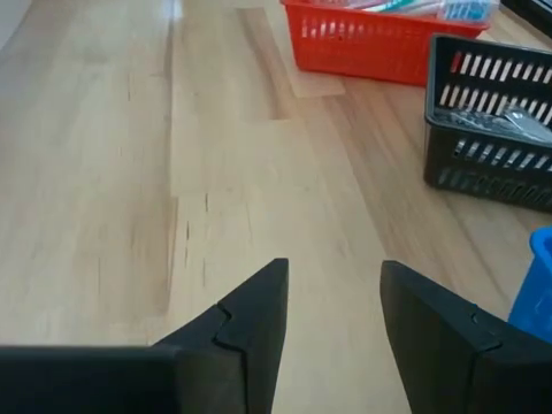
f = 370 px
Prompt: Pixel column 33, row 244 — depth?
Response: Approx. 0.198 m.

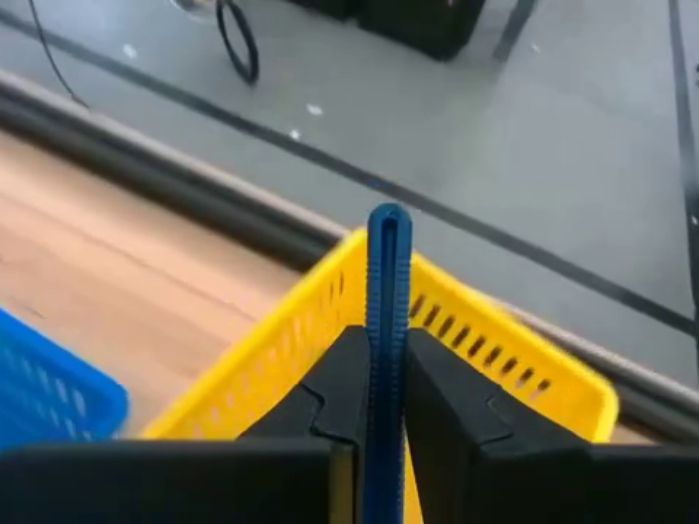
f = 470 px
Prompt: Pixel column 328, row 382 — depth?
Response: Approx. 0.076 m.

